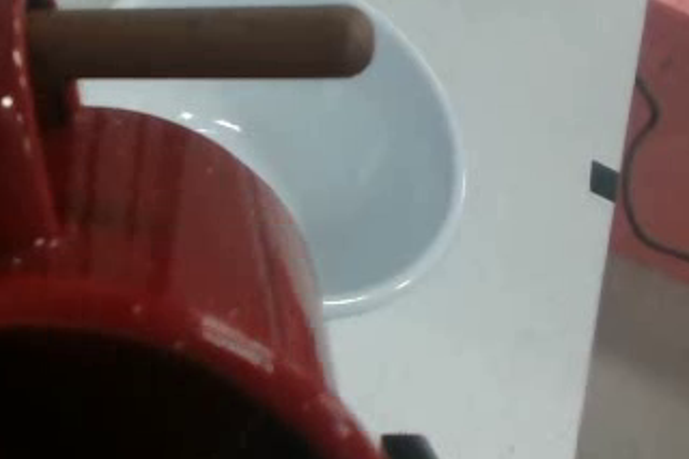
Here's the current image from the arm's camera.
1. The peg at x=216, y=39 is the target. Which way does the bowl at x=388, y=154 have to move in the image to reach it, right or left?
left
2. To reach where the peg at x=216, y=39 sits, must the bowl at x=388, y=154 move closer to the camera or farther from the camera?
closer
